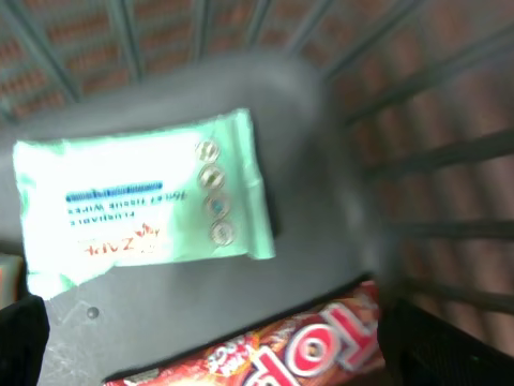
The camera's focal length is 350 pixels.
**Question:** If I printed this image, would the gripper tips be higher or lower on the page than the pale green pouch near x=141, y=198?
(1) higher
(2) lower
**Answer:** 2

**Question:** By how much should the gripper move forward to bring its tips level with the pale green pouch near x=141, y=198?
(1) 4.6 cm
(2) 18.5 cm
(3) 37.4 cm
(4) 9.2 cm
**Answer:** 4

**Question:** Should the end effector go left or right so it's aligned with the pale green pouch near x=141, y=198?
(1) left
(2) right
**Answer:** 1

